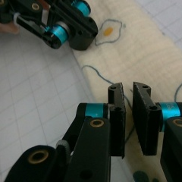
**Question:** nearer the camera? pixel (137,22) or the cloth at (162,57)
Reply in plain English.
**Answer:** The nearer to the camera, of pixel (137,22) and the cloth at (162,57), is the cloth at (162,57).

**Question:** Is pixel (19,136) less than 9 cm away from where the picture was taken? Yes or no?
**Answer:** No.

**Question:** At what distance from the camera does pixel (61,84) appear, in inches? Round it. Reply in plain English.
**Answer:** In this image, the depth of pixel (61,84) is roughly 6 in.

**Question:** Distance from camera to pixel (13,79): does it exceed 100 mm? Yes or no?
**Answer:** Yes.

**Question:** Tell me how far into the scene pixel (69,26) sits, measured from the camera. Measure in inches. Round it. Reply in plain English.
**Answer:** The range from the camera to pixel (69,26) is 5 in.

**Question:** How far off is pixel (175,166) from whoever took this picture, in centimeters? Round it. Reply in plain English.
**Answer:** Measured from the camera, pixel (175,166) is 6 cm away.

